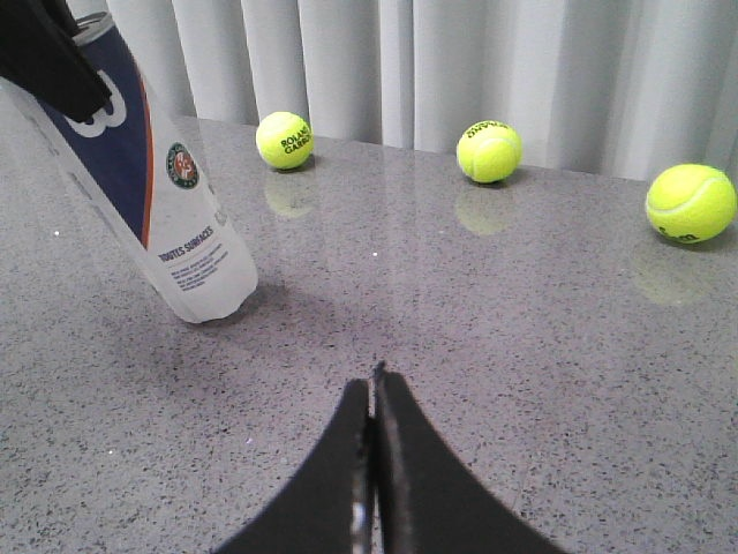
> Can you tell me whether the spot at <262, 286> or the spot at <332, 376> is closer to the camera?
the spot at <332, 376>
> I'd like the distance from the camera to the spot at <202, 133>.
~835 mm
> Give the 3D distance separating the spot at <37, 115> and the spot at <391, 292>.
~269 mm
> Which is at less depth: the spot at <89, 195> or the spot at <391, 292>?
the spot at <89, 195>
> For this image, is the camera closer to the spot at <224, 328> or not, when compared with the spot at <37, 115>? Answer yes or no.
no
